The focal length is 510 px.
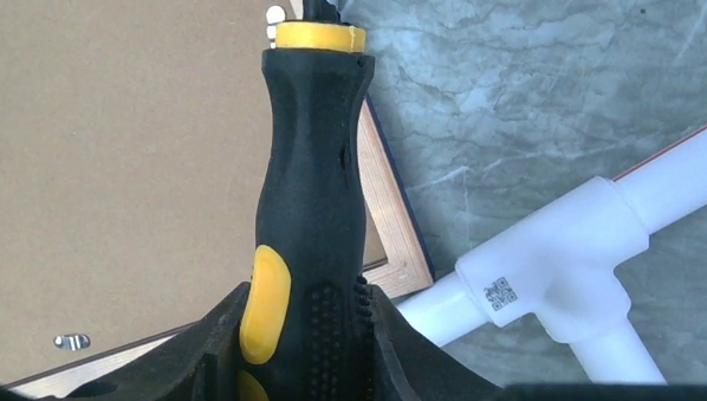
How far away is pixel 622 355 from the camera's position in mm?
201

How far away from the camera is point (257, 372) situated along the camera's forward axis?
4.11 inches

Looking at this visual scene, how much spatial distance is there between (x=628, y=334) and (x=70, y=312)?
268 millimetres

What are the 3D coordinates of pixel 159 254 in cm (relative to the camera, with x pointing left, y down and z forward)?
(9.8, 2.7, 25.2)

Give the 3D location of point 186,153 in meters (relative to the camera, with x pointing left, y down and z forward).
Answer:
(0.080, -0.022, 0.243)

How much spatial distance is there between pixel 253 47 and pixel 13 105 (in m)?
0.132

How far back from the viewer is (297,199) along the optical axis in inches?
3.97

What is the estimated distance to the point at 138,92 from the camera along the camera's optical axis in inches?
9.58

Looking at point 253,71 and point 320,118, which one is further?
point 253,71

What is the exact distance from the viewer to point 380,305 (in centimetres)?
12.1

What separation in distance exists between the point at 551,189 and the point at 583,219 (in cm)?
2.9

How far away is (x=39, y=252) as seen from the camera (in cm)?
26.4

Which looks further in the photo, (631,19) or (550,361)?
(550,361)

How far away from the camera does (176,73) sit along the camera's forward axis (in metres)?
0.239

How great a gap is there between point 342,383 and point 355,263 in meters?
0.025

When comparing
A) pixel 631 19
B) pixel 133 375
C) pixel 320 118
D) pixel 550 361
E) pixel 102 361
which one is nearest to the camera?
pixel 133 375

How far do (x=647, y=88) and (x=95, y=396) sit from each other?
0.224 meters

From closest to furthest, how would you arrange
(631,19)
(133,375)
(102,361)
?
(133,375), (631,19), (102,361)

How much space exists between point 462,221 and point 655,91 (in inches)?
3.61

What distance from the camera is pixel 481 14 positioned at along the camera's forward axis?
0.724 feet

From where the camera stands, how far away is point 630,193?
197 mm

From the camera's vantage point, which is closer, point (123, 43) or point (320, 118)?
point (320, 118)

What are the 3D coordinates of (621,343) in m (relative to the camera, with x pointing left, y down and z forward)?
(-0.104, 0.056, 0.200)
